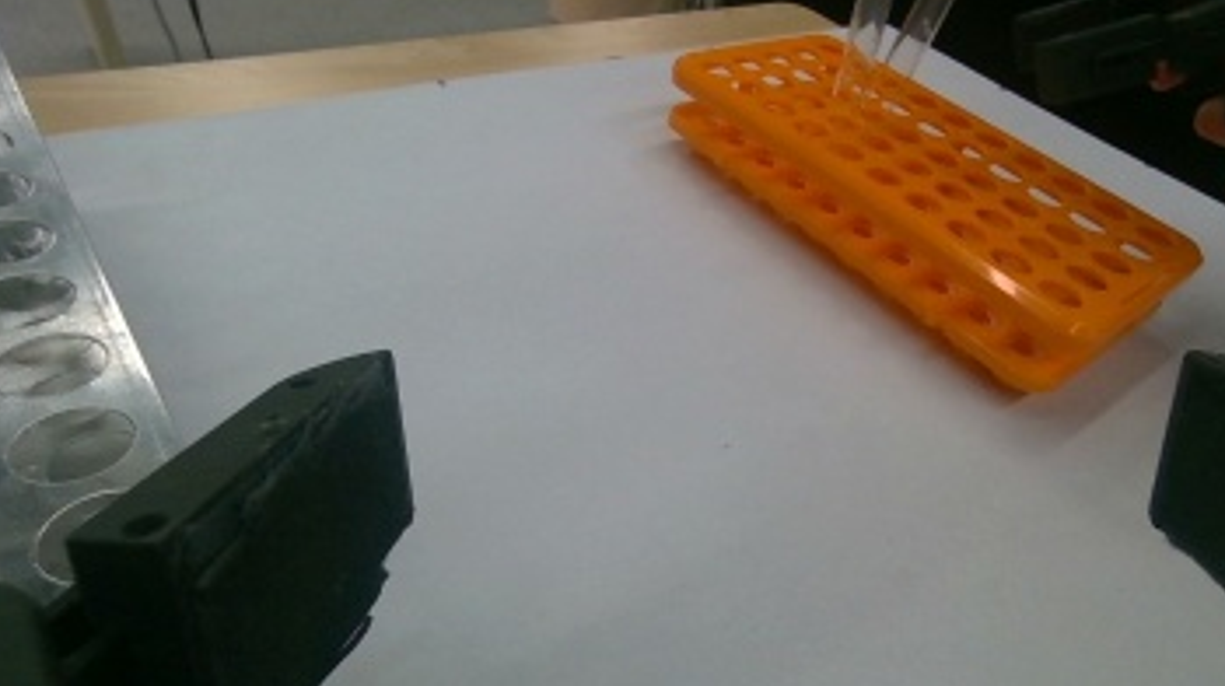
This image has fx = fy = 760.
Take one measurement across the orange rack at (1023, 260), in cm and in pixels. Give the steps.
Real span ≈ 24.1 cm
Edge pixels: (676, 68), (1129, 328)
Span in pixels = sqrt((1129 - 676)^2 + (328 - 68)^2) = 522 px
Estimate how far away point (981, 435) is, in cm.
29.6
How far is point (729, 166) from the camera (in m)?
0.379
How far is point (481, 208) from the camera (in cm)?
34.3
